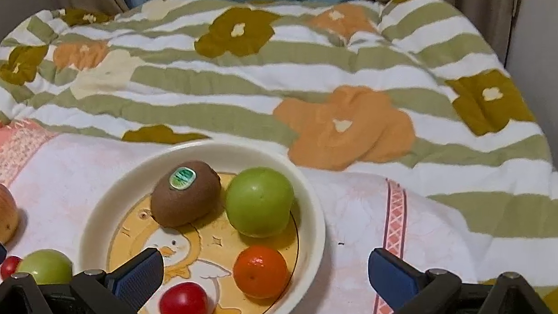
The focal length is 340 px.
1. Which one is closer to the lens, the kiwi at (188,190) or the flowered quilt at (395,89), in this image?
The kiwi.
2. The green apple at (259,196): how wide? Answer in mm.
Around 49 mm.
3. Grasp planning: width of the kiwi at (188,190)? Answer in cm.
Around 6.4 cm.
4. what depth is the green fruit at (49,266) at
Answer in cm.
Around 22.1 cm.
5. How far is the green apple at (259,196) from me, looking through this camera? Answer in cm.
Around 24.3 cm.
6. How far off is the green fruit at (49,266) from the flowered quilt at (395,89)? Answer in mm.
Around 678 mm.
